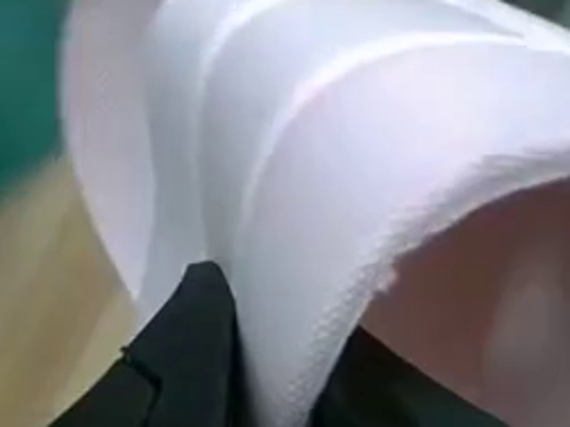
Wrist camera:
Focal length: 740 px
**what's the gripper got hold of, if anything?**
it seems to be gripping the edge of a pale, curved thing with ridges on it.

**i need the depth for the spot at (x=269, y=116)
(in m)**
0.106 m.

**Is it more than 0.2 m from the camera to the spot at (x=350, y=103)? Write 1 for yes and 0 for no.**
0

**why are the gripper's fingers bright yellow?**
they aren't yellow, the gripper's fingers are black.

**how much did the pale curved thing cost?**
can't tell from the photo

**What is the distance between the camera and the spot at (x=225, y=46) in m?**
0.125 m.

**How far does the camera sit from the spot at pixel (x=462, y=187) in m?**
0.082 m.

